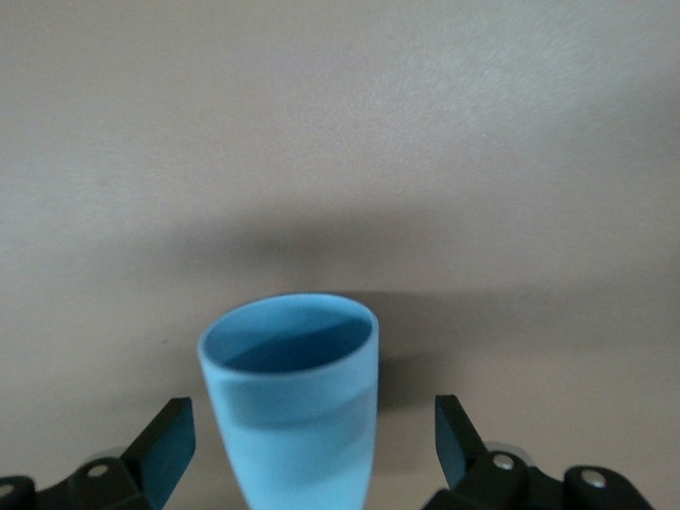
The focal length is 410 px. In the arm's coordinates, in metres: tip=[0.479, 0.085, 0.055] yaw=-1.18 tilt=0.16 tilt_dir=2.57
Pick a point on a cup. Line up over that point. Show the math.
Cup: at (289, 361)
Going straight down, the gripper lands at: (315, 406)
Offset right in the picture: about -0.021 m
Offset up in the picture: about -0.003 m
Picture right, in the arm's axes = (cos(yaw), sin(yaw)) = (cos(-1.18), sin(-1.18)) = (0.381, -0.925)
Picture up, in the arm's axes = (-sin(yaw), cos(yaw)) = (0.925, 0.381)
Move = offset right * picture right + offset up * picture up = -0.021 * (0.381, -0.925) + (-0.003) * (0.925, 0.381) = (-0.011, 0.018) m
Target = tip + move = (0.479, 0.085) + (-0.011, 0.018) = (0.468, 0.103) m
Distance to move = sqrt((-0.011)^2 + 0.018^2) = 0.021 m
Already lined up (within 0.02 m)? 0.021 >= 0.02, so no
